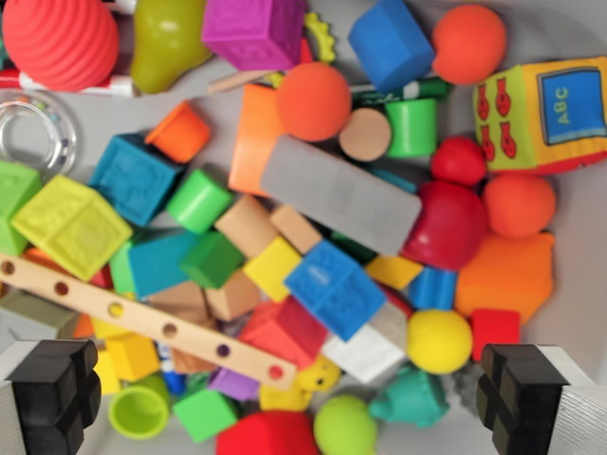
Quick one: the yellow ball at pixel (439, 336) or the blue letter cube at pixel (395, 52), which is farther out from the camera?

yellow ball

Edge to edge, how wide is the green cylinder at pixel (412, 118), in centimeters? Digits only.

3.9

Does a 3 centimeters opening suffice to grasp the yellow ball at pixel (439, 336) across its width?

no

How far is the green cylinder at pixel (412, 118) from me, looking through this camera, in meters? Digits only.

0.400

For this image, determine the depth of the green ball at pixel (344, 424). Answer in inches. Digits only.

17.8

